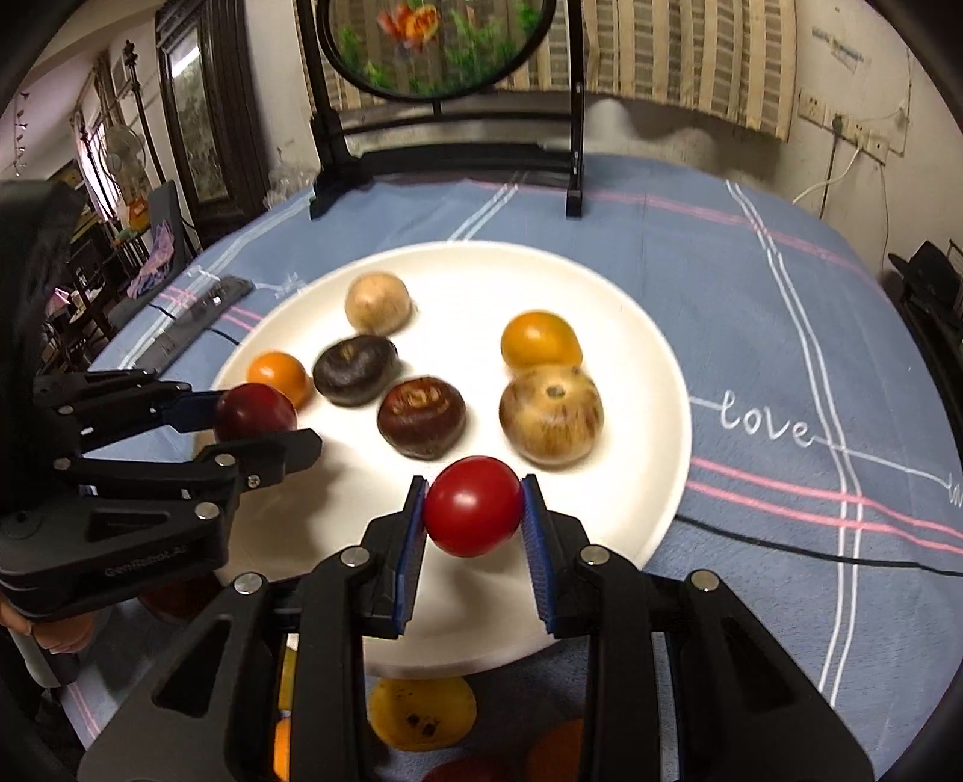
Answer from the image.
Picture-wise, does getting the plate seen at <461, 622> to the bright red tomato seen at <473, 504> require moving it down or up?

up

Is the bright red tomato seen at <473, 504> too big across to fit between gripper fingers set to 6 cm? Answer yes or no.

no

